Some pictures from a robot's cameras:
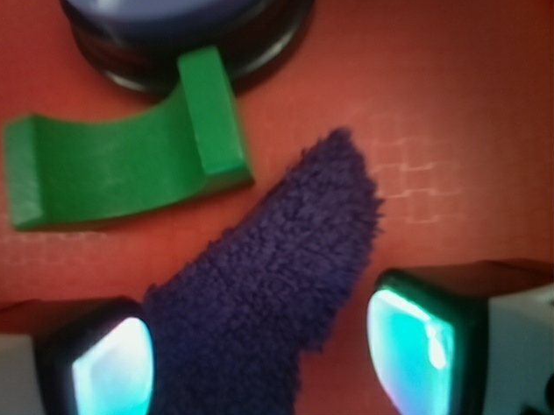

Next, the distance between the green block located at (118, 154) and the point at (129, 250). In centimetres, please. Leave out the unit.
3.0
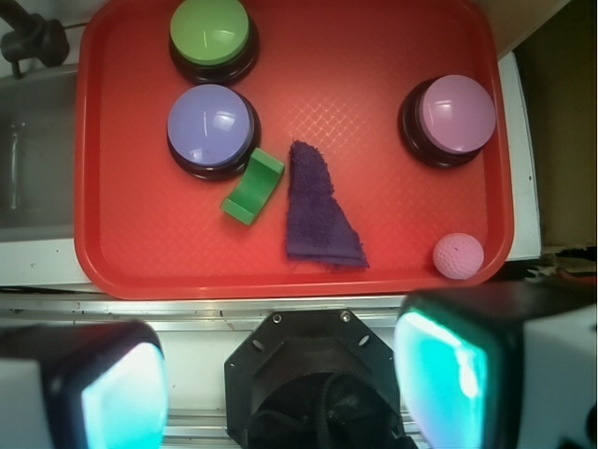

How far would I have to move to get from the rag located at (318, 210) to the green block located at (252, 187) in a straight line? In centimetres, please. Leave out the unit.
6.3
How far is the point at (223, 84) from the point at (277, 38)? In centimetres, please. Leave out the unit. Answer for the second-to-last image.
3.1
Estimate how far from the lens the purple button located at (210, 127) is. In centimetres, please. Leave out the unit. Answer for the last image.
25.8
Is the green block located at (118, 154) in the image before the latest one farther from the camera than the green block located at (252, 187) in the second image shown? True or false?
false
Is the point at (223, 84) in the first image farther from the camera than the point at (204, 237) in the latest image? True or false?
false
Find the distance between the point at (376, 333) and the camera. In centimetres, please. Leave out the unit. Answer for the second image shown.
27.8
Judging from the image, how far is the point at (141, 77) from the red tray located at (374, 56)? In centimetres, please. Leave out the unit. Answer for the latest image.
22.9
